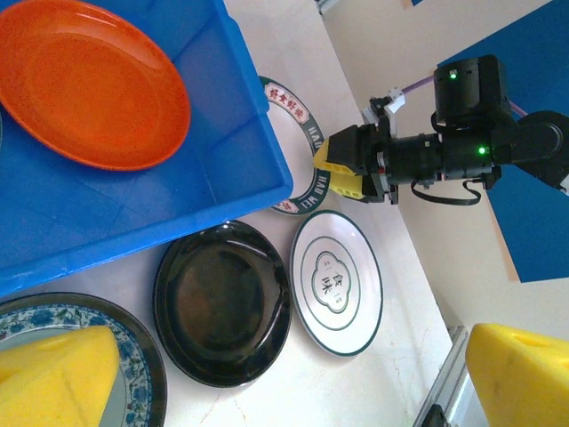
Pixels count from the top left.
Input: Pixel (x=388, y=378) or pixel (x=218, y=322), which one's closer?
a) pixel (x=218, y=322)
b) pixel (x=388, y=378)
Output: a
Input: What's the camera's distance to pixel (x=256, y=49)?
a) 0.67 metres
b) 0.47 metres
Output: b
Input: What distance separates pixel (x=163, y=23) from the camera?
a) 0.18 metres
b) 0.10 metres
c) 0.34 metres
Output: c
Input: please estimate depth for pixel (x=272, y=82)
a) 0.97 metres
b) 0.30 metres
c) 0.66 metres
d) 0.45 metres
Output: d
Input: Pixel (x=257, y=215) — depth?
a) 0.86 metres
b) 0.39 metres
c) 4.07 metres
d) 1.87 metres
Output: b
